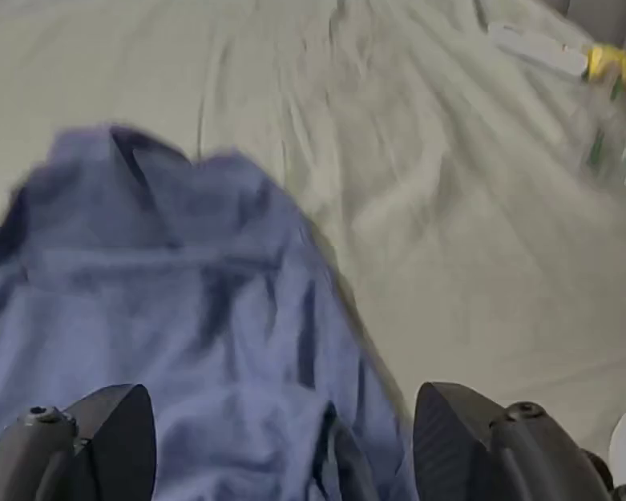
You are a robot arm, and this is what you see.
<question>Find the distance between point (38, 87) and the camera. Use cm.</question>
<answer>Depth: 42.2 centimeters.</answer>
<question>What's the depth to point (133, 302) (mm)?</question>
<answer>Its depth is about 246 millimeters.</answer>
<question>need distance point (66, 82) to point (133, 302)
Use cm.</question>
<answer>roughly 33.0 centimeters</answer>
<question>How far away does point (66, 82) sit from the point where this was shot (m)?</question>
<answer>Point (66, 82) sits about 0.431 meters away.</answer>
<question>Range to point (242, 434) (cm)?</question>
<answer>19.8 centimeters from the camera.</answer>
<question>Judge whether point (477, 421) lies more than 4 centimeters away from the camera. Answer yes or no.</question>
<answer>yes</answer>
